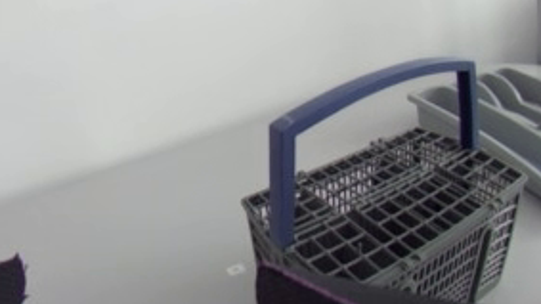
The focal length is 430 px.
* **closest to lens, the point at (201, 62) or the point at (345, 203):** The point at (345, 203)
* **camera range to the point at (346, 217):** 13.0 inches
* **the point at (316, 203) depth (from camera):** 13.8 inches
* **camera proximity the point at (209, 266) vs the point at (434, 121):** The point at (209, 266)
* **distance from camera to the point at (511, 86):** 28.4 inches
* **distance the point at (201, 62) to the point at (345, 203):** 20.2 inches
